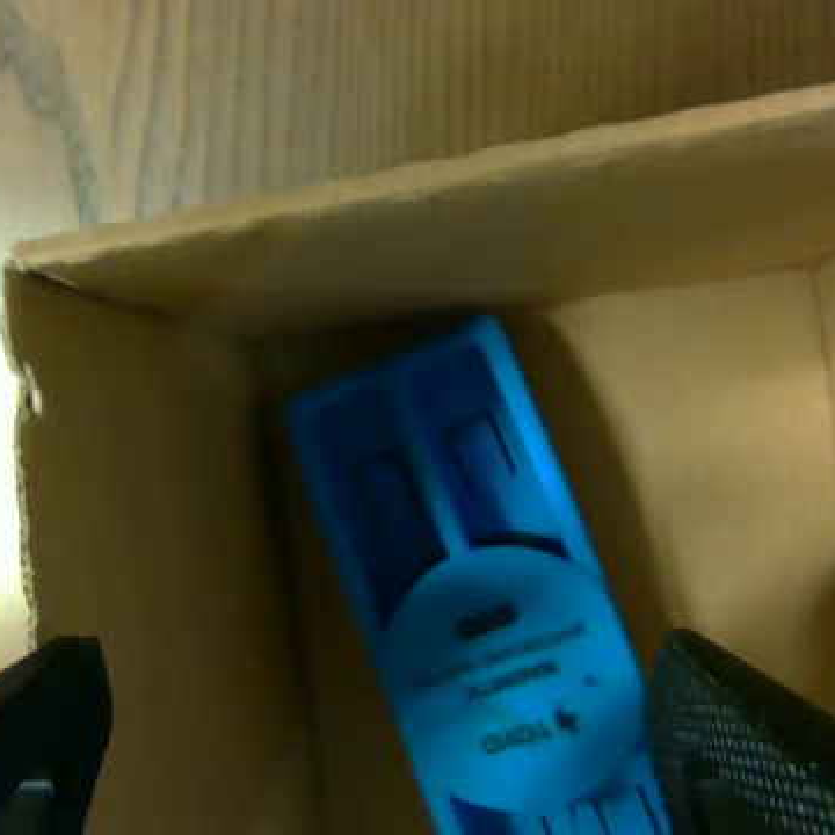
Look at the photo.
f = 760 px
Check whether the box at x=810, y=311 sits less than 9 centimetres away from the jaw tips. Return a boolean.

false

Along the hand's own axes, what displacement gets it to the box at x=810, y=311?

right 10.1 centimetres, then up 2.1 centimetres, then forward 9.5 centimetres

